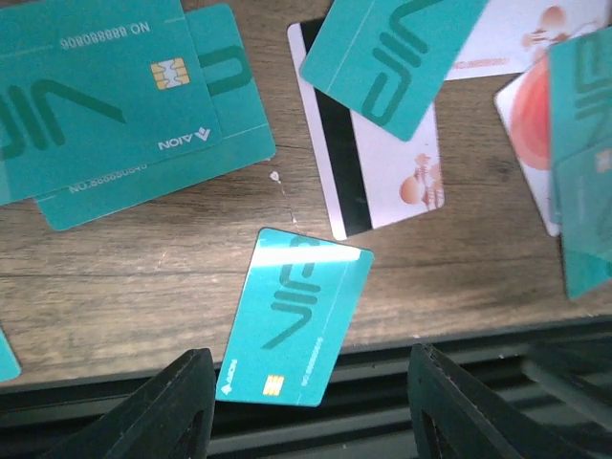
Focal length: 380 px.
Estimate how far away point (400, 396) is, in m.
0.205
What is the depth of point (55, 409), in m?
0.155
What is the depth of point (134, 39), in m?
0.121
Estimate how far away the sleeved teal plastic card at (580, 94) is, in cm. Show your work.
True size ≈ 5.1 cm
Endpoints: (580, 36), (580, 150)
Size in the image = 150 - 36 = 114 px
Depth = focal length * true size / size in the image = 380 * 5.1 / 114 = 17.0 cm
